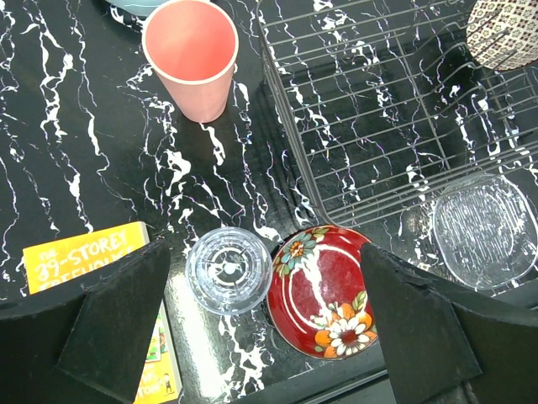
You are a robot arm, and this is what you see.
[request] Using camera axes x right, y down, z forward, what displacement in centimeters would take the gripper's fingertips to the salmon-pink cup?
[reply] [-8.3, -19.6, 19.4]
